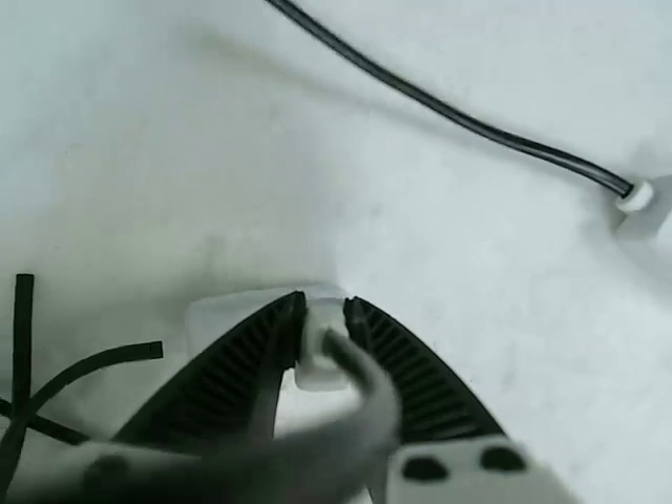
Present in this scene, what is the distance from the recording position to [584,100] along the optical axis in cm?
16.4

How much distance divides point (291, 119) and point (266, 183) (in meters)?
0.023

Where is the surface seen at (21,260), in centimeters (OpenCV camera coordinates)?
(-10.2, 0.3, 14.9)

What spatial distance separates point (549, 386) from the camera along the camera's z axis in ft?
0.541

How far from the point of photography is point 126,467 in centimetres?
7.2

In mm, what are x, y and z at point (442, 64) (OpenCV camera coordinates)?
(32, -63, 159)

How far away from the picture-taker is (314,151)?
0.513 ft

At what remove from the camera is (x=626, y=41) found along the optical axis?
164 millimetres

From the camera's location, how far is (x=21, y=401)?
14.9 cm

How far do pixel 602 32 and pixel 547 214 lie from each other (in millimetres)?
66

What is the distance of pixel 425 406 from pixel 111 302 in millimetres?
109

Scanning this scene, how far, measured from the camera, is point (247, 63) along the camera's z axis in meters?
0.154

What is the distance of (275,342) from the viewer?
11.3 centimetres

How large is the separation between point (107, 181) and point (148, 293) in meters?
0.038

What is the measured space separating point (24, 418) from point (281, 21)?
5.92 inches

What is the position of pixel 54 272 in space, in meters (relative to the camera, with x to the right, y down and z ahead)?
(-0.092, 0.006, 0.150)

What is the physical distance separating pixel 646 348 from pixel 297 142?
0.141m

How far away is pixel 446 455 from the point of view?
7.7cm
